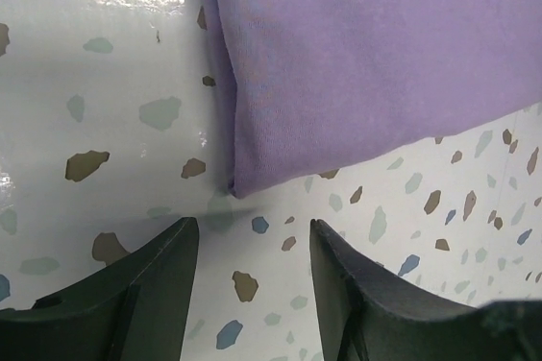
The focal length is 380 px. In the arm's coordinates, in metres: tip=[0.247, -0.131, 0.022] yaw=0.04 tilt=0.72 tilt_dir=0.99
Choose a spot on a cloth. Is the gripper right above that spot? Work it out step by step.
Cloth: pixel (361, 43)
Going straight down, the gripper lands at: (237, 212)
Error right in the image ≈ 0.046 m
Error up in the image ≈ 0.070 m
Image right, in the arm's axes = (cos(yaw), sin(yaw)) = (cos(0.04), sin(0.04)) = (0.999, 0.040)
Image up, in the arm's axes = (-sin(yaw), cos(yaw)) = (-0.040, 0.999)
Move = error right · image right + error up · image up = 0.046 · (0.999, 0.040) + 0.070 · (-0.040, 0.999) = (0.043, 0.072) m
New position = tip + move = (0.247, -0.131) + (0.043, 0.072) = (0.290, -0.059) m
Length of the move = √(0.043² + 0.072²) = 0.084 m
Lined up (within 0.02 m)? 0.084 ≥ 0.02, so no
